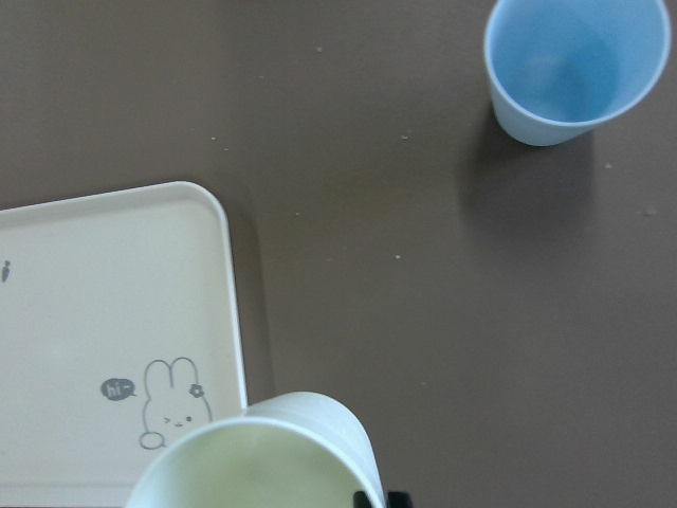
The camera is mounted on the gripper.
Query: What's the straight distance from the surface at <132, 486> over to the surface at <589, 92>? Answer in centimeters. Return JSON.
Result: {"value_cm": 40.0}
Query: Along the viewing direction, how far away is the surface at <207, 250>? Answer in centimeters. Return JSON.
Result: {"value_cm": 34.2}
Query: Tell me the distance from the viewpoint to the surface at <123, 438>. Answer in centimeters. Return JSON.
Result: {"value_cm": 35.4}
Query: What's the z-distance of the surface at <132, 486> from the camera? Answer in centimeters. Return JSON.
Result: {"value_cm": 35.1}
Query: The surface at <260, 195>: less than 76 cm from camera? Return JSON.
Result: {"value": true}
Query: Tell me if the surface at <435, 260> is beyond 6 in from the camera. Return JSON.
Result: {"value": true}
